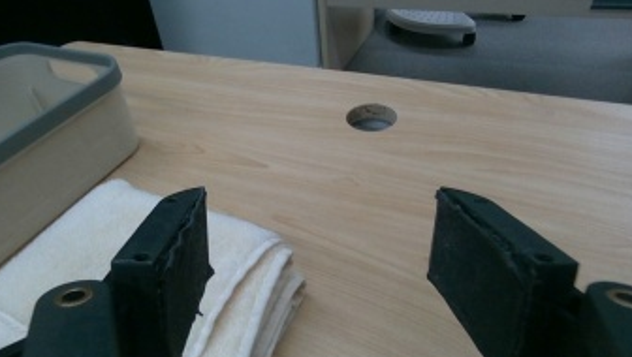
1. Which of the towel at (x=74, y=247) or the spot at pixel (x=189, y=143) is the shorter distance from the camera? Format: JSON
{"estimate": "towel at (x=74, y=247)"}
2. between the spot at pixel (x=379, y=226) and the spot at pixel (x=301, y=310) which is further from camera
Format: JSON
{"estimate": "spot at pixel (x=379, y=226)"}
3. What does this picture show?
A robot gripper's two dark jaws are open above a light wood-look table, with folded white cloth and part of a pale bin on the left.
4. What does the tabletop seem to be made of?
Light wood or wood-look laminate
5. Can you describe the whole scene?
Two dark gripper jaws reach in from the lower left and lower right over a pale wood-grain table with a round hole in it. On the left are folded white cloth and a light-coloured bin with a grey rim, partly out of view. Beyond the table there is a grey floor and what looks like a white base on dark casters.
